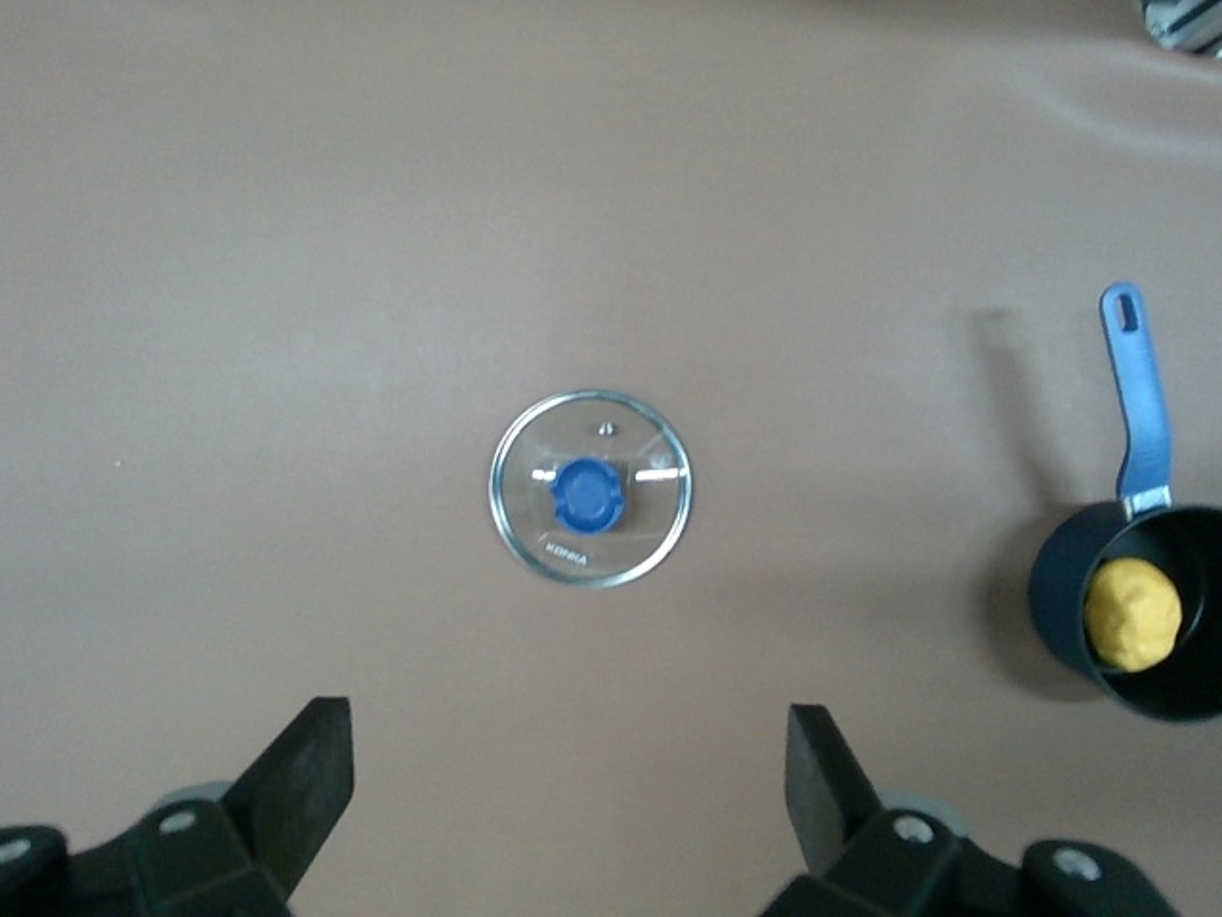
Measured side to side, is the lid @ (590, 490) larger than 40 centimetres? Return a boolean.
false
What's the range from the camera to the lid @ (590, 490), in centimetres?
58.5 centimetres
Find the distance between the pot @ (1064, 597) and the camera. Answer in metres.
0.583 metres
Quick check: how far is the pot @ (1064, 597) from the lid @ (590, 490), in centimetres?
38.6 centimetres
